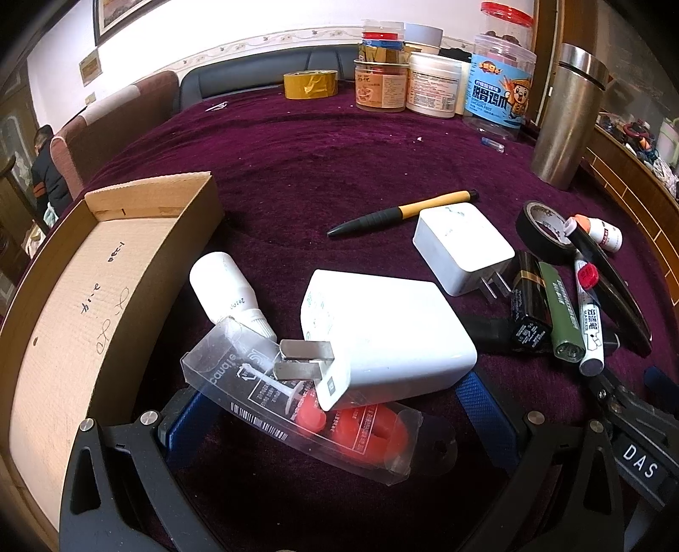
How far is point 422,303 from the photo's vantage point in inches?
3.71

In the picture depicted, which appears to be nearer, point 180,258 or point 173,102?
point 180,258

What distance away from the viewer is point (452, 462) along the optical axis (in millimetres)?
75

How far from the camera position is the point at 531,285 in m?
0.103

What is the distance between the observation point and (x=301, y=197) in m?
0.182

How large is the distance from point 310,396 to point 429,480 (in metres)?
0.061

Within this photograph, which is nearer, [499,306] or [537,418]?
[537,418]

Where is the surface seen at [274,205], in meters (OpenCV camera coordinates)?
(-0.048, -0.059, 0.178)

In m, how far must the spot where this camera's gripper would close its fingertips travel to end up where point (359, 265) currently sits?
0.049

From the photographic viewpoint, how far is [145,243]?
0.152 m

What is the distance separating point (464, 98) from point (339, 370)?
1.385ft

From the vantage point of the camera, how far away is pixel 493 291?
0.428 ft

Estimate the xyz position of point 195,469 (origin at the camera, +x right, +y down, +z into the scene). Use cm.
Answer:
(-6.2, 7.9, 7.8)

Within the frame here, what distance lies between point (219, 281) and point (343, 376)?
7.5cm

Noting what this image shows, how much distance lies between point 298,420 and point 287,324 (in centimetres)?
5.5

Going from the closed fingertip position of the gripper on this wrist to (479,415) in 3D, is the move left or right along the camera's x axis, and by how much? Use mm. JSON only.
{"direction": "right", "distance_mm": 52}

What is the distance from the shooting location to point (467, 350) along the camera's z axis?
0.084 meters

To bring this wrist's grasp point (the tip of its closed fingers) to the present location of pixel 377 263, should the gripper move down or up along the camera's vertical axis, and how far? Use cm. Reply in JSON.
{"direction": "up", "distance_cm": 4.8}

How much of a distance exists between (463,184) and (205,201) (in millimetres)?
204

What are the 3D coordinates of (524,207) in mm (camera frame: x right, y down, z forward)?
(140, -60, 156)

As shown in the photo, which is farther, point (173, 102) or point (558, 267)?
point (173, 102)

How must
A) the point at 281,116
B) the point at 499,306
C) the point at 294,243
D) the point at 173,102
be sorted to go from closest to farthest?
the point at 499,306, the point at 294,243, the point at 281,116, the point at 173,102

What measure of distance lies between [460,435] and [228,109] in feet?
1.820

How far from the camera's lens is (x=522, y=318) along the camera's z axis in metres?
0.089

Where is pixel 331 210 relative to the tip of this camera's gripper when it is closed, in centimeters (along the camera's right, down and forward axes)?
(-0.6, -8.7, 4.2)

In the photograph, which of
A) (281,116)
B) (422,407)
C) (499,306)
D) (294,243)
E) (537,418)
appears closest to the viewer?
(537,418)

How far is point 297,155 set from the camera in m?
0.225
